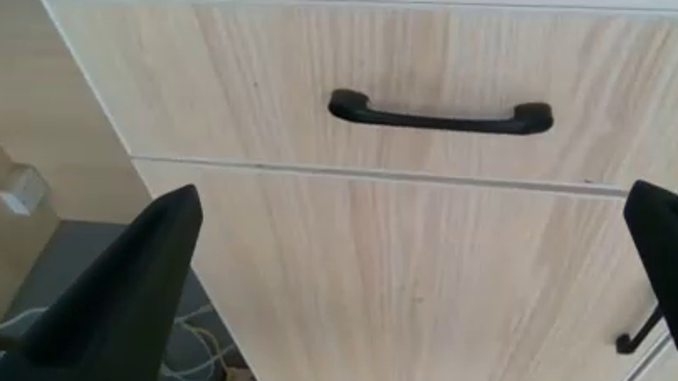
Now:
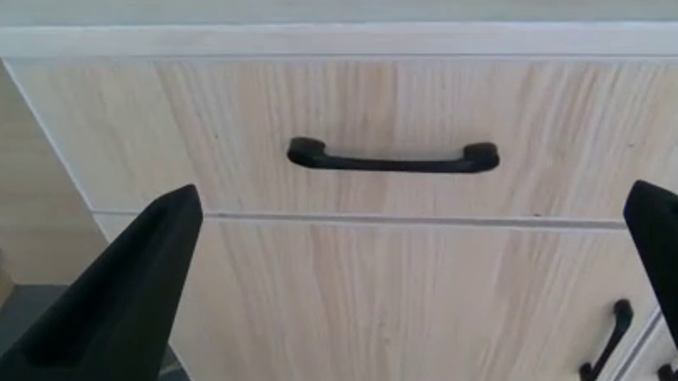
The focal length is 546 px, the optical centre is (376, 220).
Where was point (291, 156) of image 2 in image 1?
[332, 109]
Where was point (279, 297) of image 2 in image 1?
[314, 251]
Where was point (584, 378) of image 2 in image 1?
[621, 349]
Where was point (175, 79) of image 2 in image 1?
[214, 22]
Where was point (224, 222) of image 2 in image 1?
[261, 173]
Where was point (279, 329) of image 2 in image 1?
[313, 282]
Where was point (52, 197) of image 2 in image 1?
[96, 136]
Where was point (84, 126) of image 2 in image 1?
[122, 69]
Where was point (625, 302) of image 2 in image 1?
hidden
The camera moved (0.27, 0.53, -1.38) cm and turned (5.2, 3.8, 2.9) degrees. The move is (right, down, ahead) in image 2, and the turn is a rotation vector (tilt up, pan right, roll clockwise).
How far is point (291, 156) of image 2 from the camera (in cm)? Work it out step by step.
Match in image 1: (332, 109)
Lens distortion: small
Corrected for the turn = (332, 109) rotated by (-5.2, -3.8, -2.9) degrees = (292, 162)
Shift in y = 162 − 156 = 6 px, too small to triangulate
Estimated depth ≈ 34.8 cm
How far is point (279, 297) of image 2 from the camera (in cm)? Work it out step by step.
Match in image 1: (314, 251)
Lens distortion: small
Corrected for the turn = (314, 251) rotated by (-5.2, -3.8, -2.9) degrees = (279, 306)
Shift in y = 306 − 297 = 9 px, too small to triangulate
Estimated depth ≈ 50.0 cm
